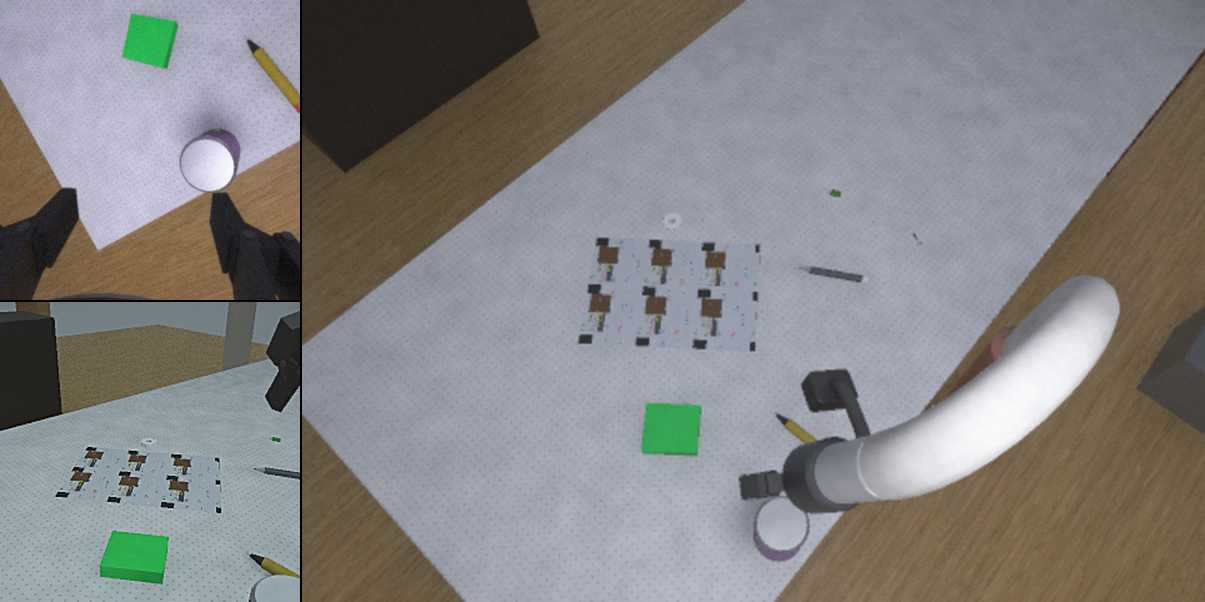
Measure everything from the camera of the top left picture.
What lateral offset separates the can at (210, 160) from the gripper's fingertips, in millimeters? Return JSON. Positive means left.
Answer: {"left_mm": -67}
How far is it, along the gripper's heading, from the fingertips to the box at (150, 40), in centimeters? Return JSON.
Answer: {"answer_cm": 31.0}
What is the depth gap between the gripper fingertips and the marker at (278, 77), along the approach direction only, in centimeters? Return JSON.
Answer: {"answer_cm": 23.1}
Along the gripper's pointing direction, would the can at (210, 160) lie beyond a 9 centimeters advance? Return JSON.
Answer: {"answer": true}
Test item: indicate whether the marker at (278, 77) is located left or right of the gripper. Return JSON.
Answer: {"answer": "right"}
